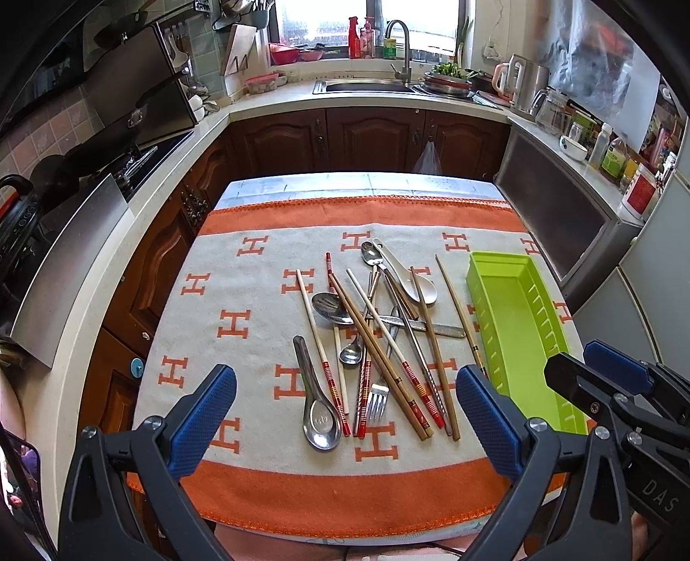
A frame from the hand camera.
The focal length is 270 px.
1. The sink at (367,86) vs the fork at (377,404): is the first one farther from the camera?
yes
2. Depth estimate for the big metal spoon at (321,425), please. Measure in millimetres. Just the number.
262
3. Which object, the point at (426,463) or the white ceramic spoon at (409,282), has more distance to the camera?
white ceramic spoon at (409,282)
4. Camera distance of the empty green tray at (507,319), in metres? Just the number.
0.330
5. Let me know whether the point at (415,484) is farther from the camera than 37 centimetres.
no
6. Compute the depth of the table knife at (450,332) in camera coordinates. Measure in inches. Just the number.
12.7
